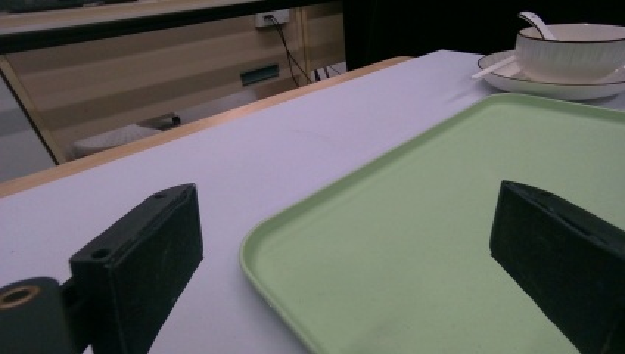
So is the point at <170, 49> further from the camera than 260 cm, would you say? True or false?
false

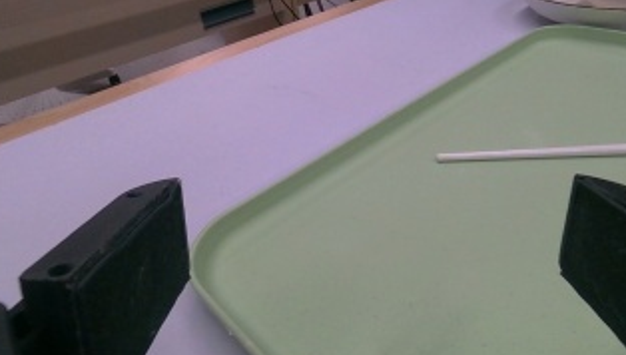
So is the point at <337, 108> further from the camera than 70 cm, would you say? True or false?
false

